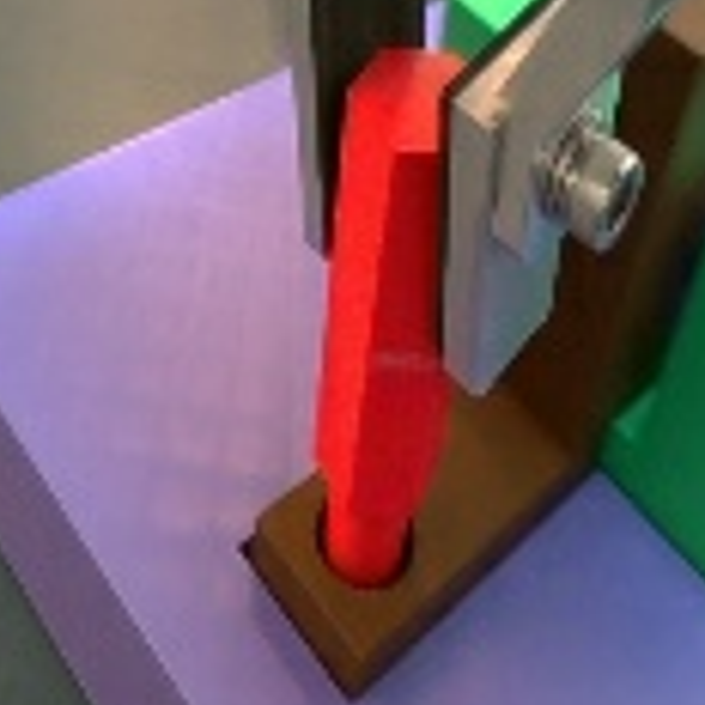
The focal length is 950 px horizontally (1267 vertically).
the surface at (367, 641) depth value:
16.4 cm
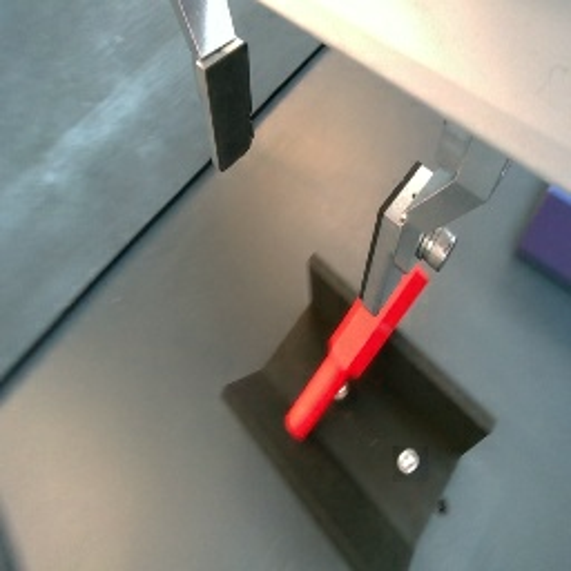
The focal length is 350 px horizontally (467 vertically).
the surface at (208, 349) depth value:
25.8 cm
